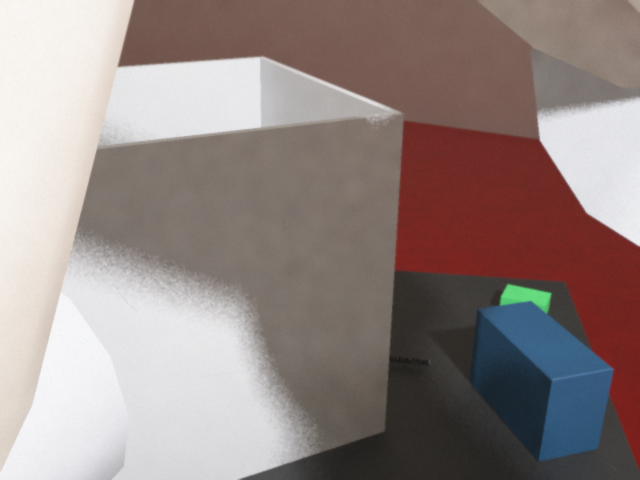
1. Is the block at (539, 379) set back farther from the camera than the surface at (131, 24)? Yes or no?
no
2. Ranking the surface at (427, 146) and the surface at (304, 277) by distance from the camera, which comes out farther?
the surface at (427, 146)
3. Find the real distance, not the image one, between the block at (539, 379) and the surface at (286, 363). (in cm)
about 16.0 cm
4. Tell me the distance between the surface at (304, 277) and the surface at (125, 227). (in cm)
about 11.0 cm
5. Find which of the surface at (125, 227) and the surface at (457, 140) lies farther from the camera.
the surface at (457, 140)
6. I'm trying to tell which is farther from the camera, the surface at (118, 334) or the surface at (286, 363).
the surface at (286, 363)
